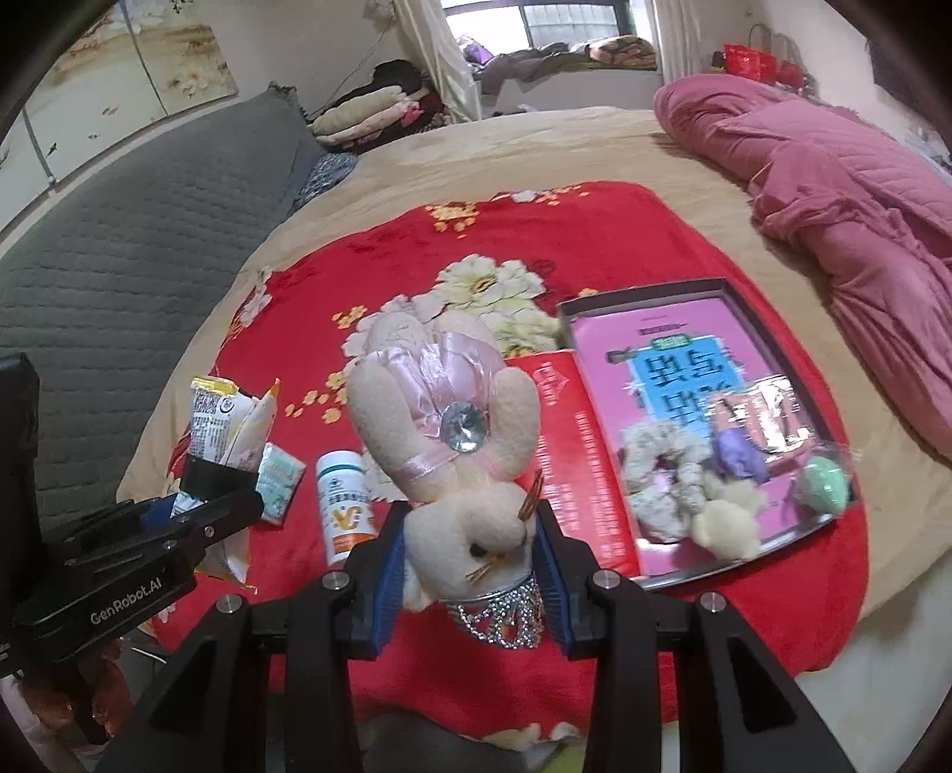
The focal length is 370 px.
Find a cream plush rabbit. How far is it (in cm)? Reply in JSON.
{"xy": [447, 420], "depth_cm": 10.5}
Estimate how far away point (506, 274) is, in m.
0.479
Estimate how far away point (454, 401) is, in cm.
10.7
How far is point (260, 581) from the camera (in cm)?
29.6
